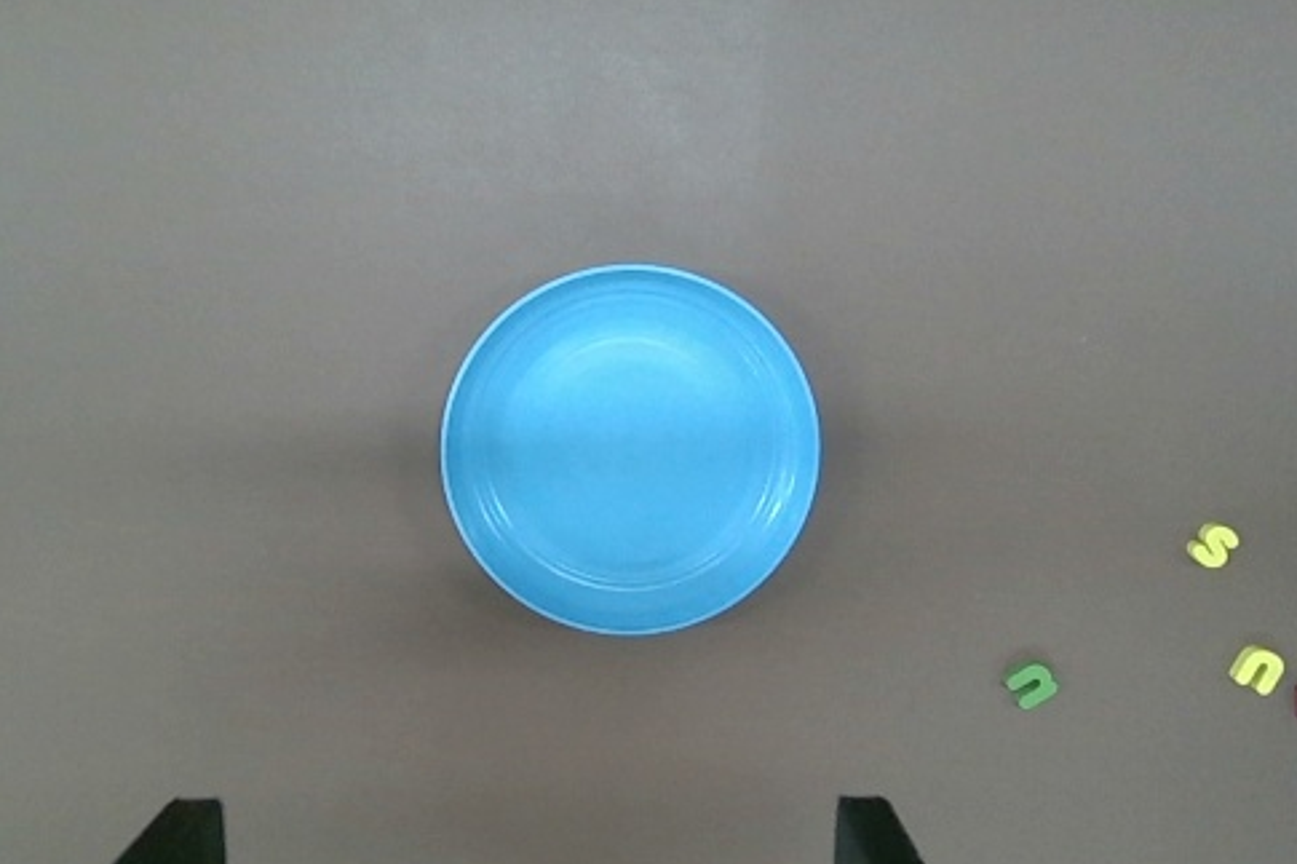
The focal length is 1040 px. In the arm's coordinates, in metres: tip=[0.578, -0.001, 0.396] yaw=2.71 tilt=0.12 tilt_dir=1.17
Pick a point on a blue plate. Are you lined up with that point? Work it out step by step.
Blue plate: at (629, 423)
Spot straight below the gripper: (577, 390)
Offset right in the picture ≈ 0.028 m
Offset up in the picture ≈ -0.019 m
Picture right, in the arm's axes = (cos(yaw), sin(yaw)) = (cos(2.71), sin(2.71)) = (-0.908, 0.418)
Picture up, in the arm's axes = (-sin(yaw), cos(yaw)) = (-0.418, -0.908)
Move = offset right × picture right + offset up × picture up = 0.028 × (-0.908, 0.418) + (-0.019) × (-0.418, -0.908) = (-0.017, 0.029) m
Goal = tip + move = (0.578, -0.001) + (-0.017, 0.029) = (0.561, 0.028) m
Length of the move = √((-0.017)² + 0.029²) = 0.034 m
Lined up (within 0.02 m)? 0.034 ≥ 0.02, so no
